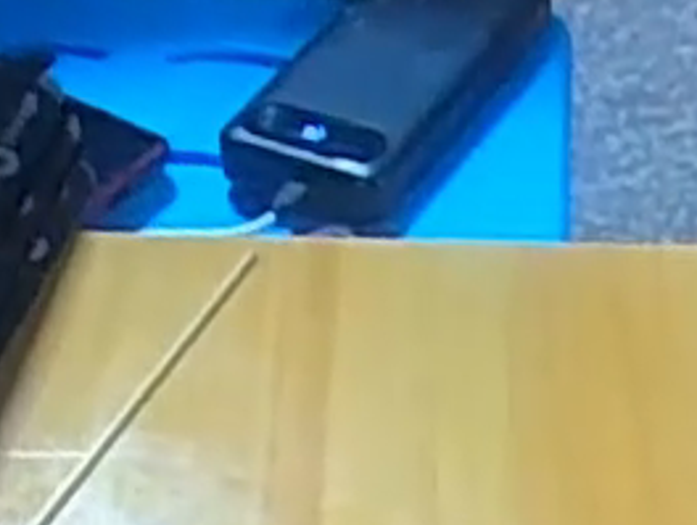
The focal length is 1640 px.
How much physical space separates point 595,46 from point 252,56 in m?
1.067

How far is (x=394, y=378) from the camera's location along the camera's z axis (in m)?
0.461

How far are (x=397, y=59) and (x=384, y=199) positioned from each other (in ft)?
0.273

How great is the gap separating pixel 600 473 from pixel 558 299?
5.7 centimetres

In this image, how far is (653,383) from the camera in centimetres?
46.7

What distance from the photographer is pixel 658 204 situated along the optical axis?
4.778ft

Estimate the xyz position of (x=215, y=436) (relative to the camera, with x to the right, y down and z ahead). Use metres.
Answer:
(-0.035, 0.046, 0.435)

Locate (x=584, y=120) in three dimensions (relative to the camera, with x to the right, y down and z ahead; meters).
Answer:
(0.221, -0.134, 1.586)

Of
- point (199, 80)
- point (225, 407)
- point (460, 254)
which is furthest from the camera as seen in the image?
point (199, 80)

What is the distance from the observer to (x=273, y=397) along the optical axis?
449mm

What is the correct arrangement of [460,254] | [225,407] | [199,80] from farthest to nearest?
[199,80]
[460,254]
[225,407]

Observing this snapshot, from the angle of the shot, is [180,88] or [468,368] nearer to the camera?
[468,368]

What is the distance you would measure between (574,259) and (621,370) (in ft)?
0.123

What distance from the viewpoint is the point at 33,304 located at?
472mm

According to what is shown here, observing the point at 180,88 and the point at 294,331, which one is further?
the point at 180,88

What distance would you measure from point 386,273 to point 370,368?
35 millimetres

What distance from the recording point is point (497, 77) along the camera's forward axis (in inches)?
28.87

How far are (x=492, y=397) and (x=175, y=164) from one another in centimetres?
27.9

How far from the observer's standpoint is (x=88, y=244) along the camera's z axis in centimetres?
49.5

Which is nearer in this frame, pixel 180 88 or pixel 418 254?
pixel 418 254

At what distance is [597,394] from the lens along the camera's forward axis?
0.465 m

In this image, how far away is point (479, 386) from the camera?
1.521 ft

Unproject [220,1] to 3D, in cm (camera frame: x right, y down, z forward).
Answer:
(-6.8, -13.8, 87.0)
